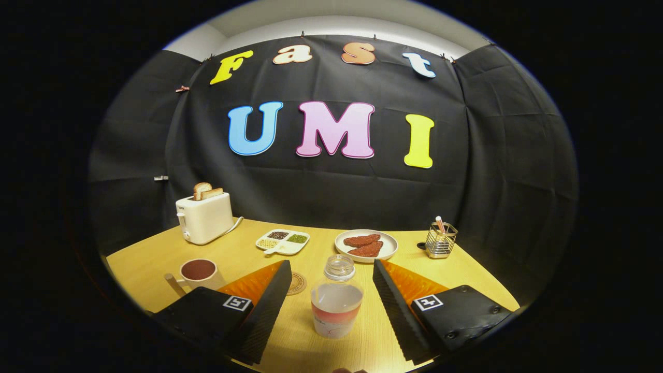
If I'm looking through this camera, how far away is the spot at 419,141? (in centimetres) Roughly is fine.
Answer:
Around 69 cm.
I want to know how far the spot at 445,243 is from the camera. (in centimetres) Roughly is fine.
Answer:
That's 41 cm.
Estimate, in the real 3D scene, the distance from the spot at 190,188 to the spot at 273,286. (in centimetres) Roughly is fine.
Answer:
They're about 108 cm apart.
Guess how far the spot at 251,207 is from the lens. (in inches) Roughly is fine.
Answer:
I'd estimate 30 in.
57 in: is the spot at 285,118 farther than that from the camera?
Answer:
No
